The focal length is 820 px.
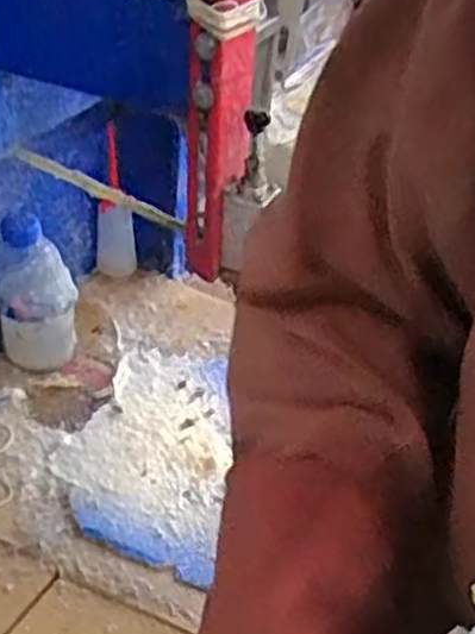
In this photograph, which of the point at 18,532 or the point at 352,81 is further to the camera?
the point at 18,532

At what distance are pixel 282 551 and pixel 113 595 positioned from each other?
41.3 cm

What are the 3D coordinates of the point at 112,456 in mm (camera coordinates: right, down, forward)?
(-127, 142, 822)

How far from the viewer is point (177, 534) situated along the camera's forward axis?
29.62 inches

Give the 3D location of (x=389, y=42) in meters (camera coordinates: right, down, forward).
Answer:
(0.057, -0.103, 0.329)

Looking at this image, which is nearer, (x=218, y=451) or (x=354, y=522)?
(x=354, y=522)

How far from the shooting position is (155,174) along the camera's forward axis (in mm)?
1101

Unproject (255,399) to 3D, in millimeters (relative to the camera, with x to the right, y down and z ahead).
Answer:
(9, 40, 396)

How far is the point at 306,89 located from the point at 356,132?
2.629 meters

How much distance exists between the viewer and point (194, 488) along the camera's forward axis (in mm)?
800

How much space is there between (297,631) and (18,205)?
700mm

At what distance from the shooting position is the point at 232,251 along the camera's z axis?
0.672 meters

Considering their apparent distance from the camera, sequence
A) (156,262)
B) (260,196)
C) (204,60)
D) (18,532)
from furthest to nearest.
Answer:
(156,262), (18,532), (260,196), (204,60)

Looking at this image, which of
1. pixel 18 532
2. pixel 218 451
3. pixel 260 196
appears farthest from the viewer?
pixel 218 451

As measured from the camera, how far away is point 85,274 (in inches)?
42.53

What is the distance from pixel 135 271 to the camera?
1113 mm

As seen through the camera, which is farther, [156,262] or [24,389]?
[156,262]

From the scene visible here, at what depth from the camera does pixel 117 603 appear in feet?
2.251

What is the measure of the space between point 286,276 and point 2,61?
0.389 metres

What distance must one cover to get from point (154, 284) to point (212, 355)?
6.45 inches

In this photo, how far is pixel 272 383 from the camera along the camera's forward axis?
388mm

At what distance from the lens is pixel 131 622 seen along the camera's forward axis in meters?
0.672

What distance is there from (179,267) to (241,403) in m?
0.715
